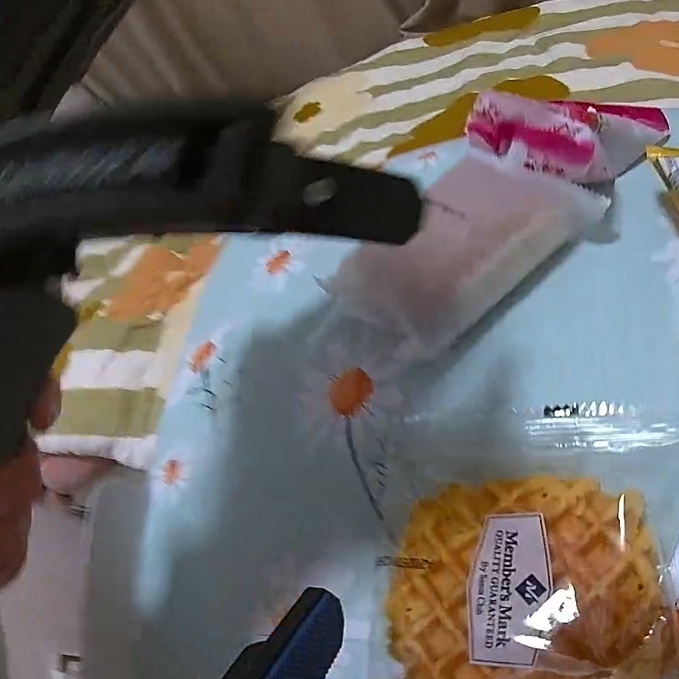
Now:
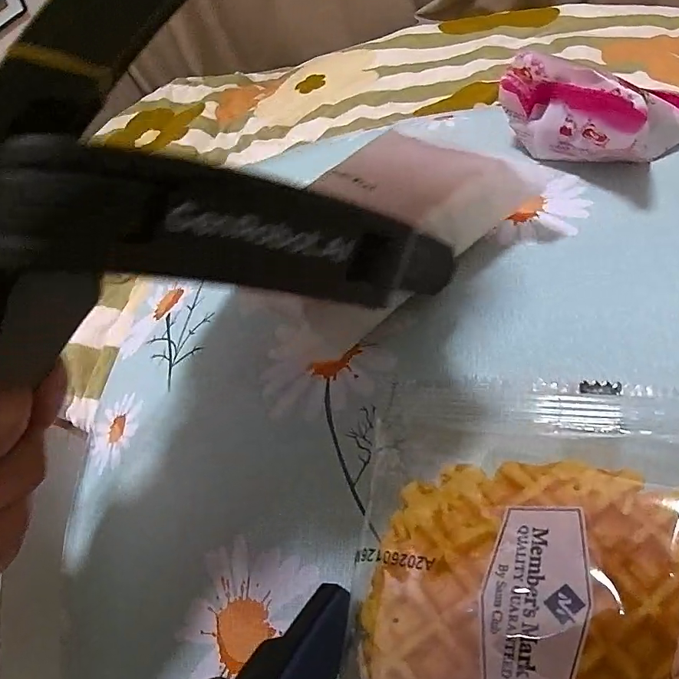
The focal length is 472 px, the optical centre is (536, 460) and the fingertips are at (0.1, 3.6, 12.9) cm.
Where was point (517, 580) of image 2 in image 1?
[494, 573]
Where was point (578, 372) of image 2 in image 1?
[545, 397]
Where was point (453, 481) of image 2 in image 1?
[448, 497]
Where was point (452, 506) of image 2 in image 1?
[447, 517]
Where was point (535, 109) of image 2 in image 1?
[502, 145]
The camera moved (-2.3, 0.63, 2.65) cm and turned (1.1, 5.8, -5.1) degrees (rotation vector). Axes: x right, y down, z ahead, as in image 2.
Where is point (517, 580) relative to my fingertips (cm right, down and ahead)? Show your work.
In image 1: (494, 573)
Lens distortion: small
Without the rotation = (494, 573) rotated by (-1.1, -5.8, 5.1) degrees = (434, 578)
Shift in x = 434 - 517 = -83 px
Pixels from centre = 434 - 536 = -102 px
Depth = (focal length · move right - pixels from centre · move ahead) / shift = (472 · (-2.3) - (-102) · 2.65) / (-83) = (-1085.6 - (-270.3)) / (-83) = -815.3 / (-83) = 9.8 cm
Right of the camera = (x - centre x) · depth / focal length = (517 - 536) · 9.8 / 472 = -0.4 cm
Down from the camera = (y - centre y) · depth / focal length = (580 - 460) · 9.8 / 472 = 2.5 cm
From the fingertips = (right, down, depth) - fingertips = (-0.4, 2.5, 9.8) - (0.1, 3.6, 12.9) = (-0.5, -1.1, -3.1) cm
Would the fingertips close on that exact spot? no
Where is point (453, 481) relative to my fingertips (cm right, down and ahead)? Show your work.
In image 1: (448, 497)
Lens distortion: small
Without the rotation = (448, 497) rotated by (-1.1, -5.8, 5.1) degrees = (394, 497)
Shift in x = 394 - 453 = -59 px
Pixels from centre = 394 - 536 = -142 px
Depth = (focal length · move right - pixels from centre · move ahead) / shift = (472 · (-2.3) - (-142) · 2.65) / (-59) = (-1085.6 - (-376.3)) / (-59) = -709.3 / (-59) = 12.0 cm
Right of the camera = (x - centre x) · depth / focal length = (453 - 536) · 12.0 / 472 = -2.1 cm
Down from the camera = (y - centre y) · depth / focal length = (481 - 460) · 12.0 / 472 = 0.5 cm
From the fingertips = (right, down, depth) - fingertips = (-2.1, 0.5, 12.0) - (0.1, 3.6, 12.9) = (-2.2, -3.1, -0.9) cm
Would the fingertips close on that exact spot? no
